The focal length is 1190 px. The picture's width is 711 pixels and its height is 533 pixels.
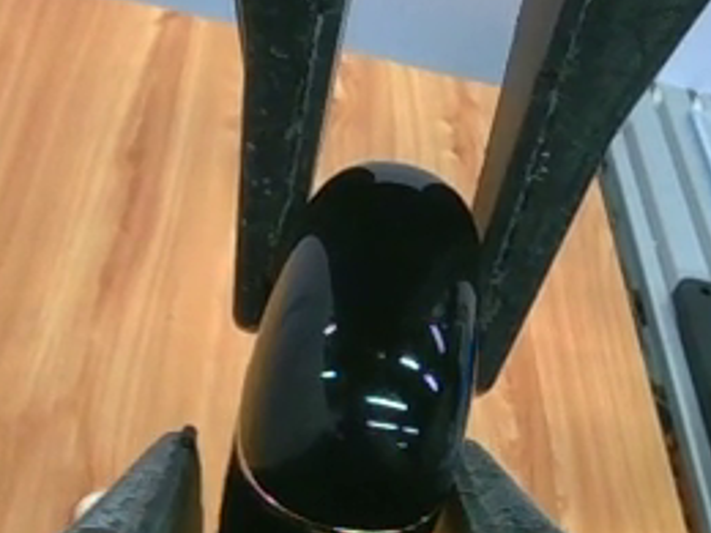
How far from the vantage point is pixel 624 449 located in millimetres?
528

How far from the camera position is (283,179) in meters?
0.136

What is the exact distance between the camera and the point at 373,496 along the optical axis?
10.8 cm

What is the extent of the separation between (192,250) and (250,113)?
0.418m

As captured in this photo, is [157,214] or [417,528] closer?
[417,528]

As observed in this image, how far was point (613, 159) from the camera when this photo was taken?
71.2 centimetres

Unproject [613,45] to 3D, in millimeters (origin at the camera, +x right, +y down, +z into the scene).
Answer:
(27, -23, 125)

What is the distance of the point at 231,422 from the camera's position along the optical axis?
47.6 centimetres

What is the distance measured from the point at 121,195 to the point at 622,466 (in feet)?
0.859

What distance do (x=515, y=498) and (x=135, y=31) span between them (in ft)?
1.928

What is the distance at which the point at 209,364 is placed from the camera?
495 mm

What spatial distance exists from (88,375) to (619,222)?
338 mm

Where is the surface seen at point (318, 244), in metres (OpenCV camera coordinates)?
(-0.004, -0.002, 0.124)

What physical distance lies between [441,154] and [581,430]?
19.9 centimetres

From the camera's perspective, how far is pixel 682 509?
1.702 feet

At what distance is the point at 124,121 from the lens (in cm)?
60.4

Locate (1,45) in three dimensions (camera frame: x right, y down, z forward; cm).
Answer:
(-18.7, -11.6, 62.4)

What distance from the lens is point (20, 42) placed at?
0.632 metres
